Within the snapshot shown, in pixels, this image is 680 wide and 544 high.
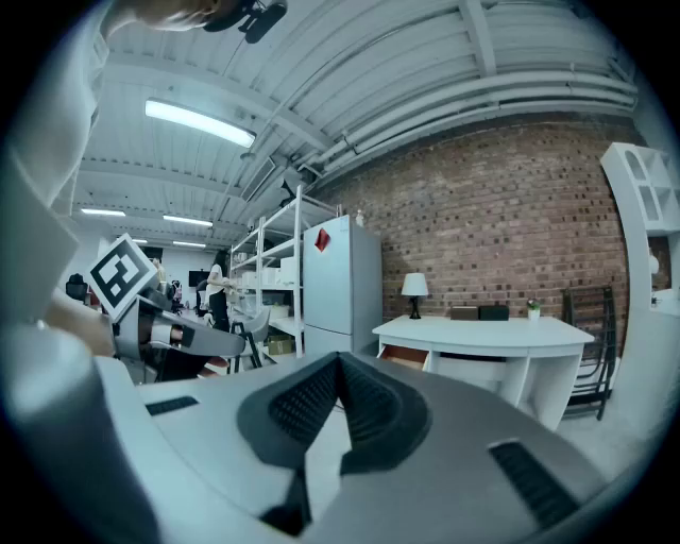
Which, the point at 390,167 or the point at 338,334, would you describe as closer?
the point at 338,334

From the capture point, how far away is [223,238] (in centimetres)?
475.8

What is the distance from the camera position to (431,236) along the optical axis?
126.9cm

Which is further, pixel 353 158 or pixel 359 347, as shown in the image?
pixel 353 158

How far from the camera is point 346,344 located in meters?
1.044

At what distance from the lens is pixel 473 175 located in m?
1.022

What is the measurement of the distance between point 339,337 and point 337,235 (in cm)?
73.2

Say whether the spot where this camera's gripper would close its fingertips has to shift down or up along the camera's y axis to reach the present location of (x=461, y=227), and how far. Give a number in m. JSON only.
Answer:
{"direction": "up", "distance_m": 0.413}

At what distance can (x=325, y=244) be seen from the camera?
3.976ft

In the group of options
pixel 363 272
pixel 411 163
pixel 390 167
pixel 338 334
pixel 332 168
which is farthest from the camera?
pixel 332 168

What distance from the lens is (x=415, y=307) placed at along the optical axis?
46.98 inches

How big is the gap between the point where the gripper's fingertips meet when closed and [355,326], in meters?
1.042

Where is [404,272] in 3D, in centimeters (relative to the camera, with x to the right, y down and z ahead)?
(57.2, 0.6, 141.4)

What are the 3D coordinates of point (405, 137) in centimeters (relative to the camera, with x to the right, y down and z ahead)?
(64.3, -136.3, 128.2)

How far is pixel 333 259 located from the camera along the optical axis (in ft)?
3.797

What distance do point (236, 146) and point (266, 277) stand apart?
1909 mm

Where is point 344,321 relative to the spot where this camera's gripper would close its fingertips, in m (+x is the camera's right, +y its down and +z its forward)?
(0.027, 0.285, 0.957)

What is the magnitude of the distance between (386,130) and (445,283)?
5.192 feet

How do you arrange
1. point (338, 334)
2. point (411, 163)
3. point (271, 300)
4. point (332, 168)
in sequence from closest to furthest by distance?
point (338, 334) < point (411, 163) < point (332, 168) < point (271, 300)

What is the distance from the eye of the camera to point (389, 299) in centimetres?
149.2

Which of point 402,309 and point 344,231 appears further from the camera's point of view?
point 402,309

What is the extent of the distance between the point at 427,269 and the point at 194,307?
6.708 meters

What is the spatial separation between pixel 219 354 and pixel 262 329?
1.531 m

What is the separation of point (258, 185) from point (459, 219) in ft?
8.709

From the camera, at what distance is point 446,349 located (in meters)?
0.703

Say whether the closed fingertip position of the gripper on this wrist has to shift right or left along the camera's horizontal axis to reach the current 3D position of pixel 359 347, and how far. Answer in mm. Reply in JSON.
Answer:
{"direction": "right", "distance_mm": 139}

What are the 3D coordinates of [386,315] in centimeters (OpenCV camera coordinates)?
(43.1, 42.0, 149.9)
